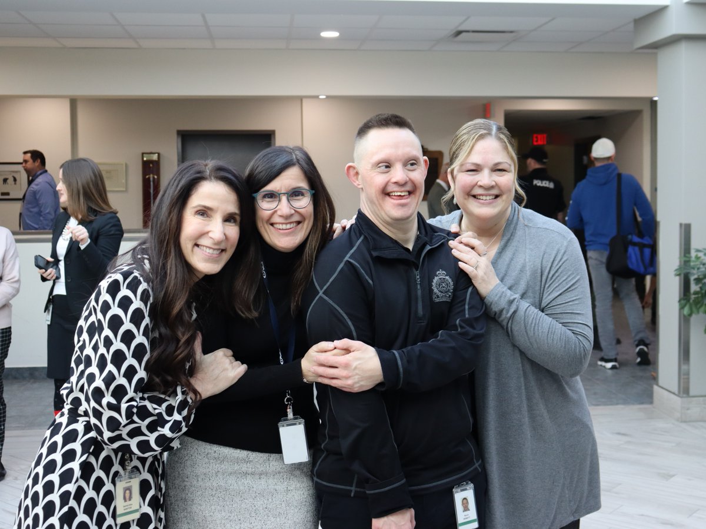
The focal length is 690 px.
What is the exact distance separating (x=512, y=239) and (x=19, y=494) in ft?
10.7

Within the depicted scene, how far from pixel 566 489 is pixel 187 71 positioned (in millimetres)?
5641

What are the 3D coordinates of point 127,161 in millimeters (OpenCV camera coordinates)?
(-3235, -1472, 9867)

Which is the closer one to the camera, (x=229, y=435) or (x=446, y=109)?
(x=229, y=435)

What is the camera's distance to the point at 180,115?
32.3 ft

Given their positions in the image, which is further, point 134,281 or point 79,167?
point 79,167

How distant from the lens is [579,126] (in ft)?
41.7

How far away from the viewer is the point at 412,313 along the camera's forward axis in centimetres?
169

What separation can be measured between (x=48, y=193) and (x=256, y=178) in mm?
6726

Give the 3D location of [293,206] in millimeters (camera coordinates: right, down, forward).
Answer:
(-157, -154, 1813)

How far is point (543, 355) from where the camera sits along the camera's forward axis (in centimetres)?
179

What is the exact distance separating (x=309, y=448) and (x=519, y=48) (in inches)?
228

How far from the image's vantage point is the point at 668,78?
4.96 meters

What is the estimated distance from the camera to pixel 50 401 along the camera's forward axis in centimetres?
568

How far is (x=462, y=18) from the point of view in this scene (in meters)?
5.65

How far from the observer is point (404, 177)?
1.69 meters

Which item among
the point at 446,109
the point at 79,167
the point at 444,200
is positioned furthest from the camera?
the point at 446,109

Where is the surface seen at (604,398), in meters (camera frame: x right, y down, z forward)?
(2.02, 1.08, 5.53)

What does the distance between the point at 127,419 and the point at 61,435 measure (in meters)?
0.19

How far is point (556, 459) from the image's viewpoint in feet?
6.17

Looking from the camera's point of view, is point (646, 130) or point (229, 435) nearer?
point (229, 435)

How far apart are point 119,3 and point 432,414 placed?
418cm

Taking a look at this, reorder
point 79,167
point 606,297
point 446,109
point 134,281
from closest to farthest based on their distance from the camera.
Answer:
point 134,281 → point 79,167 → point 606,297 → point 446,109
